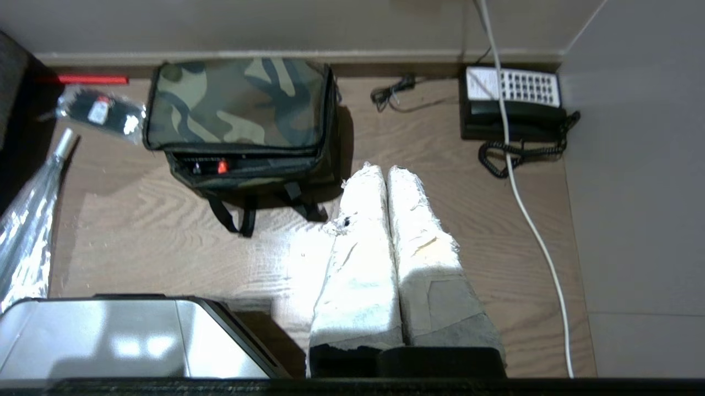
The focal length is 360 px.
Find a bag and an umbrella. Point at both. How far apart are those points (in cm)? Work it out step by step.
Bag: at (240, 124), depth ≈ 61.6 cm
Umbrella: at (28, 218), depth ≈ 74.4 cm
Gap across the image ≈ 52.1 cm
Depth gap = 74.4 - 61.6 = 12.8 cm
Total distance = √(gap across the image² + depth gap²) = √(52.1² + 12.8²) = 53.6 cm
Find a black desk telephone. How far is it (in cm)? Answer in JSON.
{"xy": [537, 116], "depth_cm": 71.9}
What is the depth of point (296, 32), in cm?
72.1
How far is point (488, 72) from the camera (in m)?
0.771
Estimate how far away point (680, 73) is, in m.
0.477
